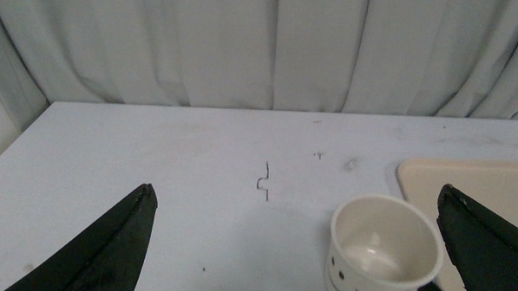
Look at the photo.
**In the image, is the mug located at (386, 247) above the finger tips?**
no

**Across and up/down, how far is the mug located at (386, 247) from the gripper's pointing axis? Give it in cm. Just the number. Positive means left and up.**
[-13.0, -24.2]

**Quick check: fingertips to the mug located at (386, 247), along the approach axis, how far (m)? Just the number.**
0.173

